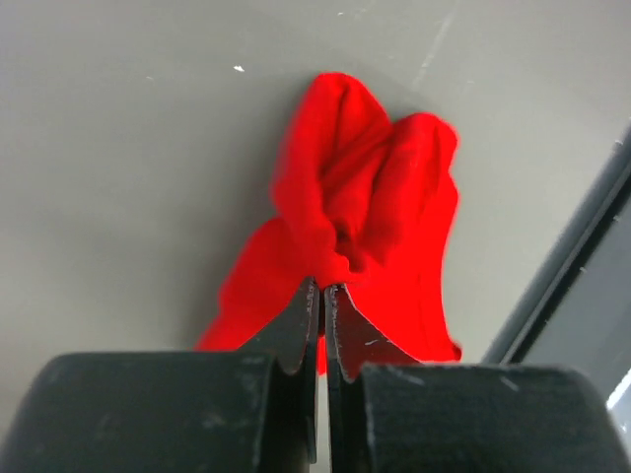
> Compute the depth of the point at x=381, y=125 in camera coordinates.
10.8in
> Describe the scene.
A crumpled red cloth lies on a plain grey surface. Dark gripper jaws reach up from the bottom edge, with their tips at the cloth. A dark strip runs diagonally along the right side.
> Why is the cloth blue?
It isn't blue; it's red.
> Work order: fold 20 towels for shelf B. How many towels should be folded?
20 towels
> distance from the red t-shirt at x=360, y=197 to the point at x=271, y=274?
3.3in
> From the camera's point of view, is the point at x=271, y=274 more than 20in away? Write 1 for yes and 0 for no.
0
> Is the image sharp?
No, it is somewhat blurry, especially along the edges of the cloth.
